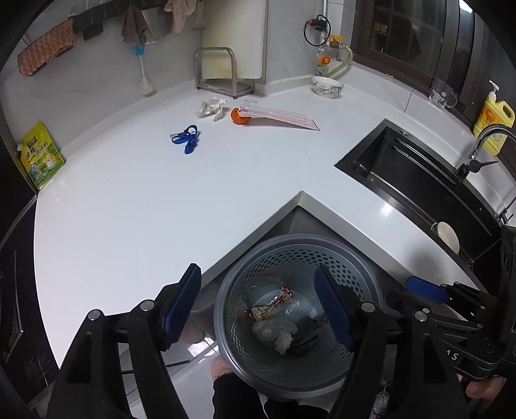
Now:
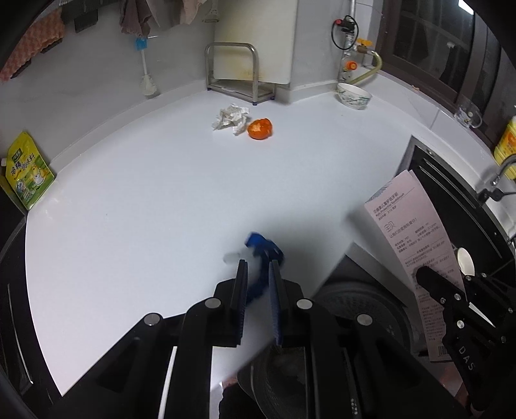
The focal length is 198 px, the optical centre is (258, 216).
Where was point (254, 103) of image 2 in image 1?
[234, 97]
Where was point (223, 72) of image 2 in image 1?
[209, 72]
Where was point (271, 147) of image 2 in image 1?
[241, 128]
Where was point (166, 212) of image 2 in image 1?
[154, 174]
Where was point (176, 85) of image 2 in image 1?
[170, 85]
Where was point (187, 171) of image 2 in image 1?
[174, 147]
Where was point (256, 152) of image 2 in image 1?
[229, 132]
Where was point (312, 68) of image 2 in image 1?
[287, 64]
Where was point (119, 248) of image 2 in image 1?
[116, 200]
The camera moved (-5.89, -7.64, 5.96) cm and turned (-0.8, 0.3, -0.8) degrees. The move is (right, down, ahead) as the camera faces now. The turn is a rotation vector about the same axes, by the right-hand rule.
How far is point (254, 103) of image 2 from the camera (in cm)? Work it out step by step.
Match in image 1: (234, 97)
Lens distortion: too large to triangulate
Depth by eye ≈ 44.9 cm
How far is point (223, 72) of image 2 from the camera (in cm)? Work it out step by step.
Match in image 1: (209, 72)
Lens distortion: too large to triangulate
Depth by eye ≈ 44.9 cm
